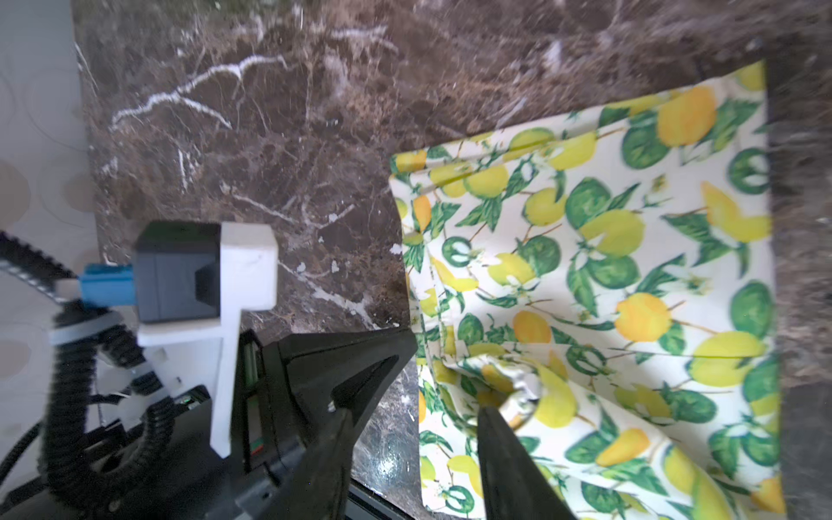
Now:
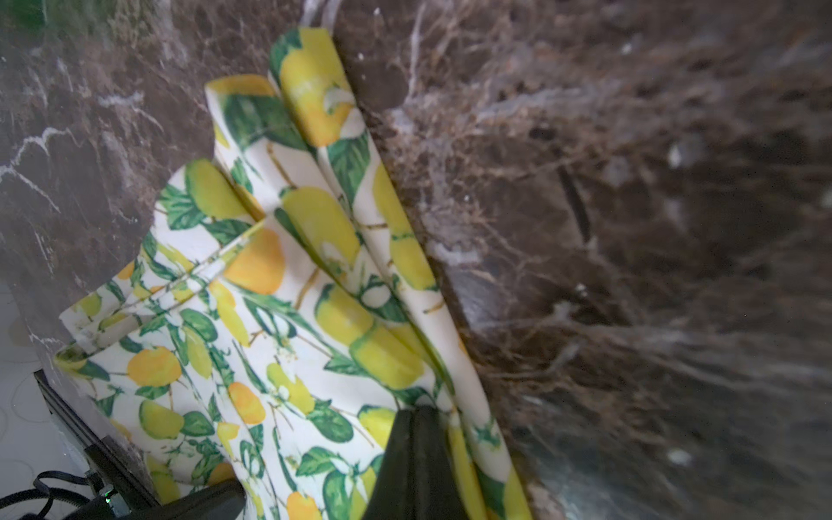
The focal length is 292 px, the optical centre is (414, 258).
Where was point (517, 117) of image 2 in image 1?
[674, 33]
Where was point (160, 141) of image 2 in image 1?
[391, 60]
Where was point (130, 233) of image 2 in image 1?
[324, 133]
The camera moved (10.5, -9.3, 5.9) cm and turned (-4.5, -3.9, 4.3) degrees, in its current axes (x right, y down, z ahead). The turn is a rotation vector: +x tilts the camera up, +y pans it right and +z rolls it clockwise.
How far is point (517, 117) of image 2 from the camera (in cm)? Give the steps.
Match in image 1: (674, 33)
Lens distortion: small, but non-square pixels can throw off triangulation
Depth by eye: about 6.5 cm
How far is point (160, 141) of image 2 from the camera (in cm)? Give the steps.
Match in image 1: (391, 60)
Lens distortion: small, but non-square pixels can throw off triangulation
Depth by eye: about 13.4 cm
